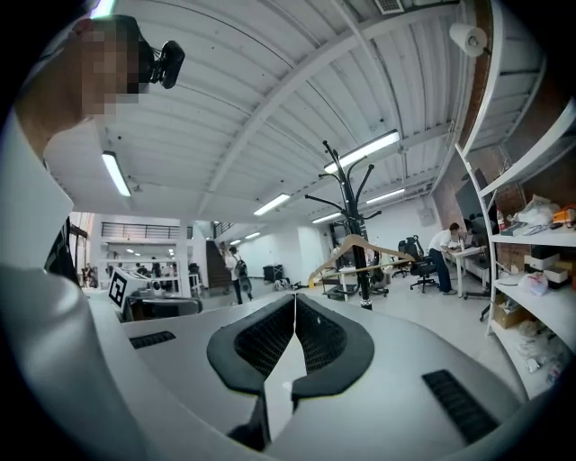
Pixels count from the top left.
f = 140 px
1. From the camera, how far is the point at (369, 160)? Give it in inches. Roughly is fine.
about 89 inches
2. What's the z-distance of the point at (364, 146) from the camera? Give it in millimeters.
about 1561 millimeters
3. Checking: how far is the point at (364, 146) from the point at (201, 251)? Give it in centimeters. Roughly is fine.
about 583 centimeters
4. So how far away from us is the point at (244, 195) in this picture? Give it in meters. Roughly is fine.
about 3.35 meters
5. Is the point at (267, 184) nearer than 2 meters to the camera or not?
nope
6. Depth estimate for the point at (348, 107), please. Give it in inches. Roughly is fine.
about 52 inches
